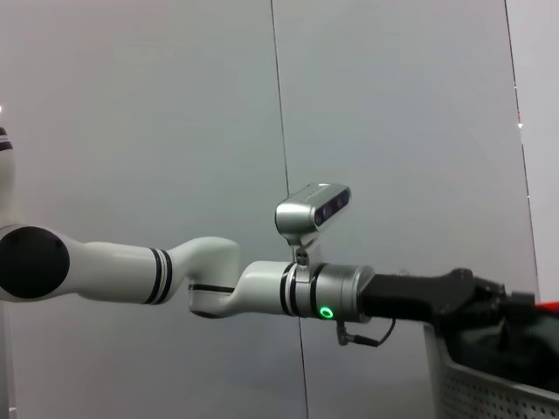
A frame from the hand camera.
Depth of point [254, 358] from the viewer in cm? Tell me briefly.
The photo places point [254, 358] at a depth of 77.3 cm.

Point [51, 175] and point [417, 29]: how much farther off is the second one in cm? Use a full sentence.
Along the optical axis, point [417, 29] is offset behind point [51, 175] by 12.3 cm.

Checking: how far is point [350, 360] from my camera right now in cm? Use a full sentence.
From where the picture was taken, point [350, 360] is about 79.9 cm away.

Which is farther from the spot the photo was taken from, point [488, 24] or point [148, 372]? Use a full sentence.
Out of point [488, 24] and point [148, 372], the one further from the camera is point [488, 24].

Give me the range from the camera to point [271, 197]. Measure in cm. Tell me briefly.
Point [271, 197] lies at roughly 79.7 cm from the camera.

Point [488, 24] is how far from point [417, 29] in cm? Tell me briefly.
The 3D distance between point [417, 29] and point [488, 24] comes to 12.8 cm.

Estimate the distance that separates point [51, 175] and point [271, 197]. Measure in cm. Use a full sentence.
Point [271, 197] lies at a distance from point [51, 175] of about 31.0 cm.

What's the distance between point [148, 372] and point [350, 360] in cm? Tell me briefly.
The distance from point [148, 372] to point [350, 360] is 29.5 cm.

